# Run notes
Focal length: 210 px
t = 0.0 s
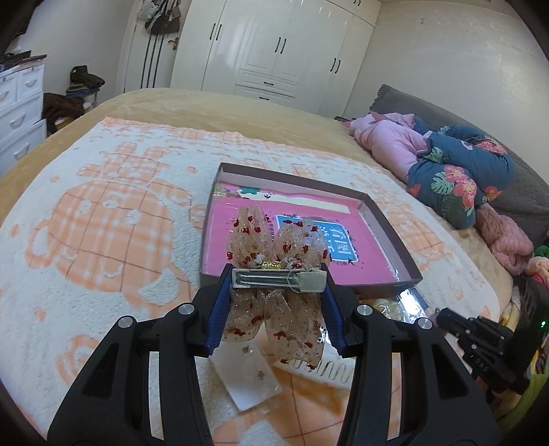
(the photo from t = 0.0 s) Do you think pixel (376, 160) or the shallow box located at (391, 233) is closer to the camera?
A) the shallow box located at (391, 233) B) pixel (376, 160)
A)
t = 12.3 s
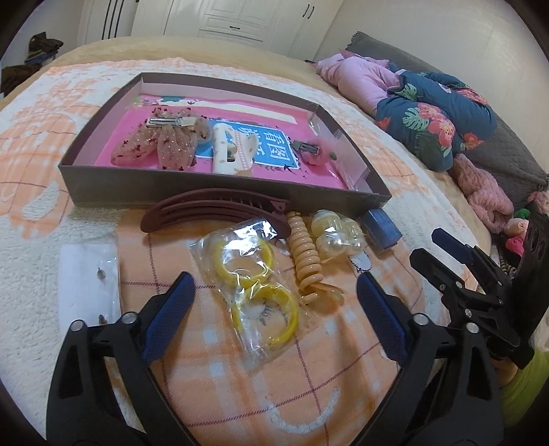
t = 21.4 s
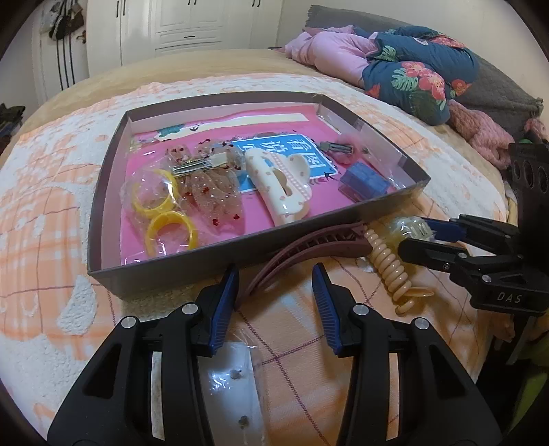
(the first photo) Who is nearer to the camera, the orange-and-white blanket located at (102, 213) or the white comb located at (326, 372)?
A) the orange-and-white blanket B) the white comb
B)
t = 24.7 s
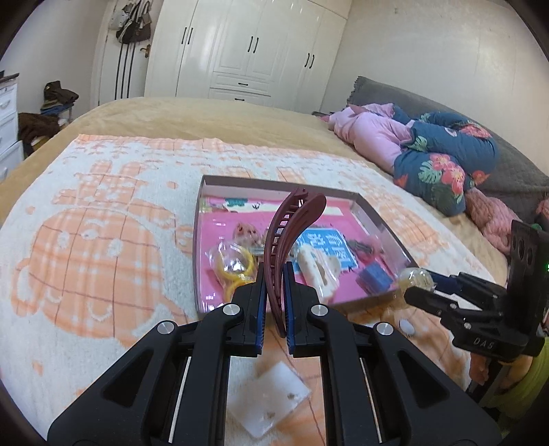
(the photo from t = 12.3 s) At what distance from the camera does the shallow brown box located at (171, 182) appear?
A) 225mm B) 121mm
B)
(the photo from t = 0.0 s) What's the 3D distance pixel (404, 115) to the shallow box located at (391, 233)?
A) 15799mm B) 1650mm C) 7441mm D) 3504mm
B)
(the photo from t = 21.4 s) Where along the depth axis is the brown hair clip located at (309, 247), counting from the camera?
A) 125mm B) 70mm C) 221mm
A)
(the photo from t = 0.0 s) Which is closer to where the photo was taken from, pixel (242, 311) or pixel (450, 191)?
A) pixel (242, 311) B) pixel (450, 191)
A)
